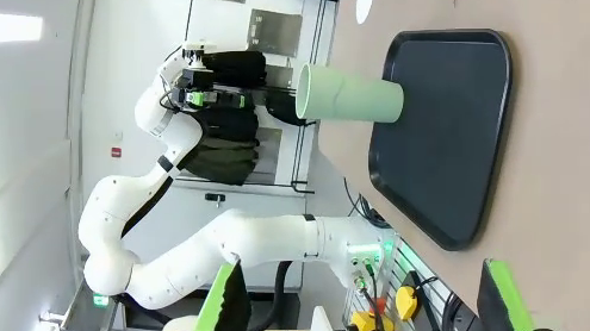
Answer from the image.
Question: 100 mm: is the tall pale mint-green plastic tumbler near (330, 94) wider than that? Return a boolean.
Answer: False

Question: Determine the length of the tall pale mint-green plastic tumbler near (330, 94). Answer in a sentence.
Answer: The maximum extent of the tall pale mint-green plastic tumbler near (330, 94) is roughly 168 mm.

